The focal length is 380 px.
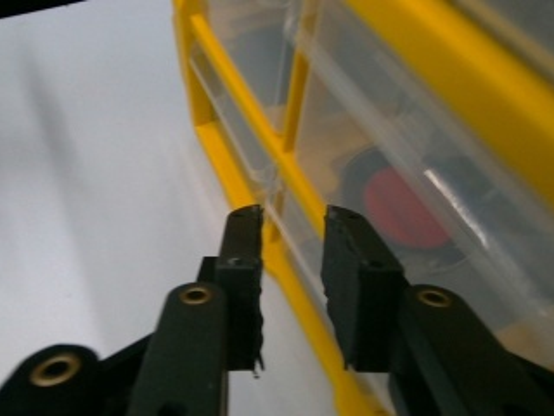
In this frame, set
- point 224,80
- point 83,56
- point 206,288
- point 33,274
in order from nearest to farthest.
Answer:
point 206,288
point 224,80
point 33,274
point 83,56

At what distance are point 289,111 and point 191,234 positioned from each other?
157mm

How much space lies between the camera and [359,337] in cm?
8.0

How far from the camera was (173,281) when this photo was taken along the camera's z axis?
26.8 centimetres

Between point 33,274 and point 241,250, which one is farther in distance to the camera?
point 33,274

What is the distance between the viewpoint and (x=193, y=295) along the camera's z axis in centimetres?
7.2

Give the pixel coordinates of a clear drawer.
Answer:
(373,174)

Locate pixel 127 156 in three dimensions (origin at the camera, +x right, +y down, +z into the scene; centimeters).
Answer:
(-13.1, -4.5, 32.2)

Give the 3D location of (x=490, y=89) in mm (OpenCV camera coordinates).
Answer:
(41, -23, 74)

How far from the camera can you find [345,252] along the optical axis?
0.286 feet

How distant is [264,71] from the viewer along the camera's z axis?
18.0cm

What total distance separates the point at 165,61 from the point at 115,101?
0.07 metres

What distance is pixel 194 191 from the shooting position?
309 millimetres

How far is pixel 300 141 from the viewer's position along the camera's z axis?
6.72 inches

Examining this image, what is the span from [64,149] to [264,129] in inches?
8.89

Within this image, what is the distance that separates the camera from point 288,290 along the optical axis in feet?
0.82

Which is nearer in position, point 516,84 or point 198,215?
point 516,84

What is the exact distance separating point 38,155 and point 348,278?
0.33 metres
